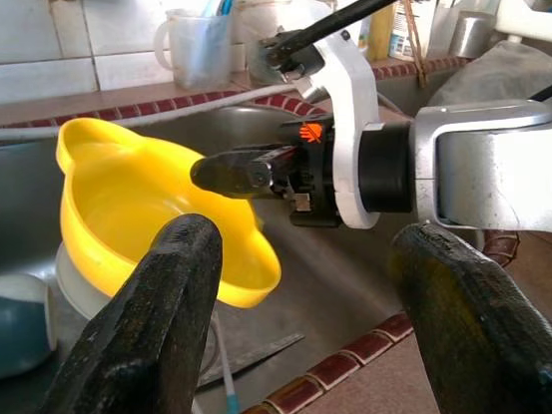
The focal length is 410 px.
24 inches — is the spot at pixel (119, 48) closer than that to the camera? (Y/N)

Y

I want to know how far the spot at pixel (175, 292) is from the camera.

About 2.7 inches

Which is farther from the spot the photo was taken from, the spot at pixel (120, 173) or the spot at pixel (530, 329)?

The spot at pixel (120, 173)

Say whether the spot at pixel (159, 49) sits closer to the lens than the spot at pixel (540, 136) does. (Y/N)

N

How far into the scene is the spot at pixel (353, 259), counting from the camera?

About 16.4 inches

